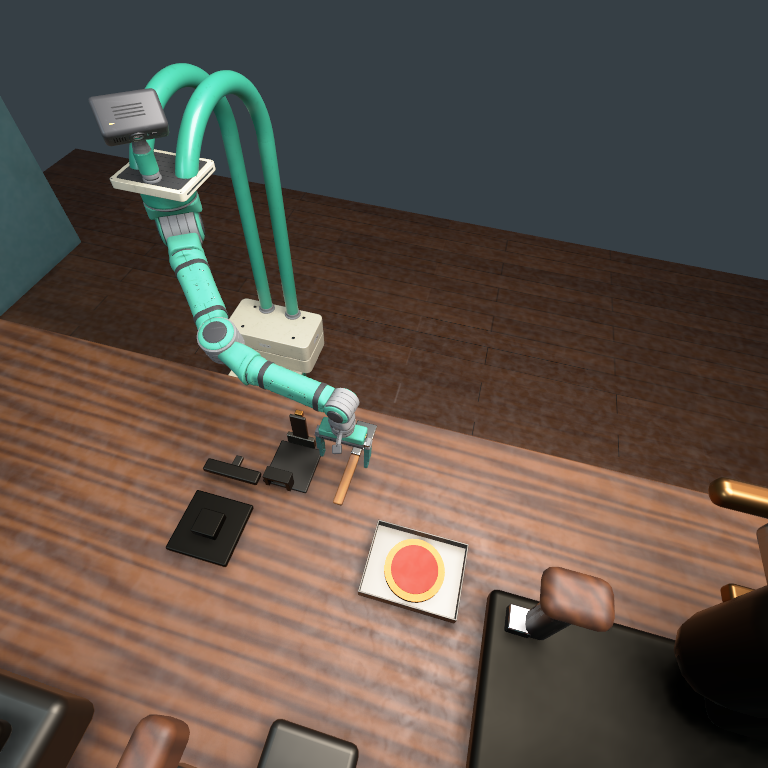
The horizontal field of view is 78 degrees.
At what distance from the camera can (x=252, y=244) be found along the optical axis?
6.773 feet

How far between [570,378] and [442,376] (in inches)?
29.51

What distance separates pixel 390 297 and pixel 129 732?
2527 mm

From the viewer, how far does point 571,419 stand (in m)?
2.578

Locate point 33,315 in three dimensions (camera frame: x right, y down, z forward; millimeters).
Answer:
(-2134, -417, 2878)

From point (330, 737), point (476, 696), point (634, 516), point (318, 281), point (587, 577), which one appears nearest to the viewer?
point (587, 577)

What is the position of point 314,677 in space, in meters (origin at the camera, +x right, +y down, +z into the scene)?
(-0.167, 0.705, 1.135)

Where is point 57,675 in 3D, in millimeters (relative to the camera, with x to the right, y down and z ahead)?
(-771, 688, 1116)

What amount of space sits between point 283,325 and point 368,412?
944mm

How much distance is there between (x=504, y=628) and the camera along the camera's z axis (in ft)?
3.761

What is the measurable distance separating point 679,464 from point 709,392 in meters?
0.592

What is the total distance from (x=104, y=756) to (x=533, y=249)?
11.449 ft

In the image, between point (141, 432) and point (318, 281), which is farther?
point (318, 281)

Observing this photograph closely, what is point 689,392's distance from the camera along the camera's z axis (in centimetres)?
272.6

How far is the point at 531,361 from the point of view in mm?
2819

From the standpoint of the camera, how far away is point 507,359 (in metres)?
2.821

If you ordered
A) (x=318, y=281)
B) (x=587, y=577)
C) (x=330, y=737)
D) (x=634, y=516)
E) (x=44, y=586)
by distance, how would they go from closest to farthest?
(x=587, y=577)
(x=330, y=737)
(x=44, y=586)
(x=634, y=516)
(x=318, y=281)

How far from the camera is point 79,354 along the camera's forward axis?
1703 mm

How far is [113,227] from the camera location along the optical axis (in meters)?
3.433

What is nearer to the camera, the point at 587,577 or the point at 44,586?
the point at 587,577

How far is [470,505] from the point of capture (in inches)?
55.74

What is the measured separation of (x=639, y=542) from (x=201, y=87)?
1769 millimetres

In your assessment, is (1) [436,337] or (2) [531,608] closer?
(2) [531,608]
